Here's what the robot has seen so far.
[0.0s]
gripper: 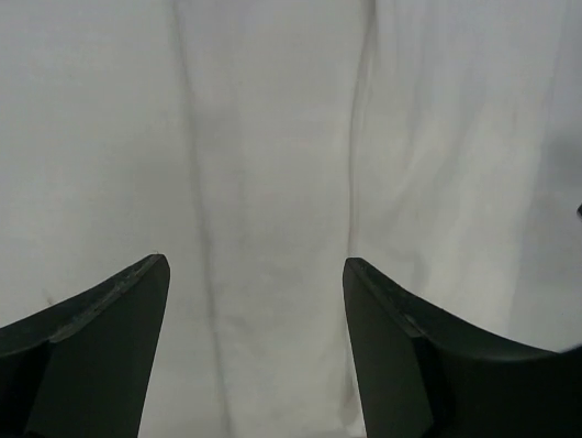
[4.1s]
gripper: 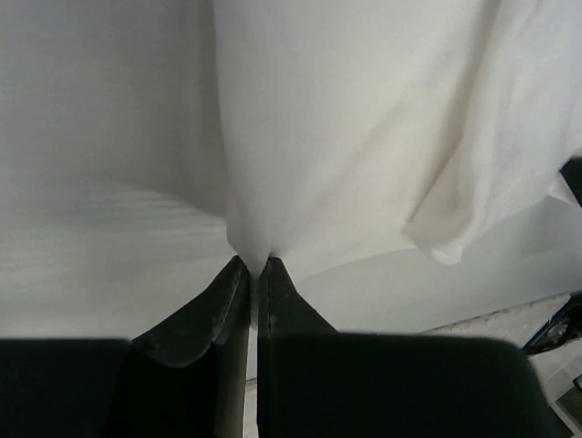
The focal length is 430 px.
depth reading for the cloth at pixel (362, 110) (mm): 151
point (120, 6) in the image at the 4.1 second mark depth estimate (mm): 95
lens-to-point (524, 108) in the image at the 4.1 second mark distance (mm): 191
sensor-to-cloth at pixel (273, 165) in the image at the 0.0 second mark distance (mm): 235
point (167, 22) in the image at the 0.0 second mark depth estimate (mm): 192
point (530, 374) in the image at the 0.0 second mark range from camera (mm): 46
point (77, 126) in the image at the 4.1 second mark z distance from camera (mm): 109
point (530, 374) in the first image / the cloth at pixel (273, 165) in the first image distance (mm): 198
